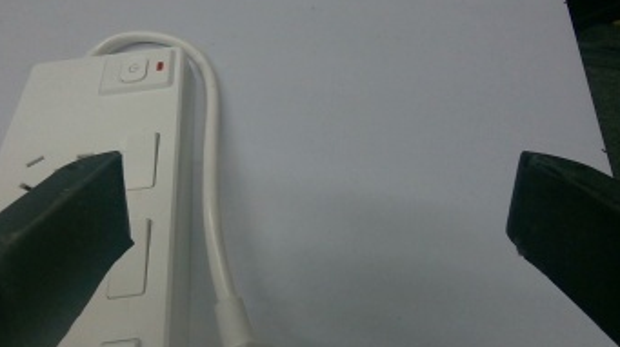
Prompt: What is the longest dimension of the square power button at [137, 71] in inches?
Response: 1.5

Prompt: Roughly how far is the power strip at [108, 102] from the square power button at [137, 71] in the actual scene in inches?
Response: 0.9

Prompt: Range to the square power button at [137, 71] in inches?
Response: 8.2

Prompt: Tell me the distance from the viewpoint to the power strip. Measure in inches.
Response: 7.8

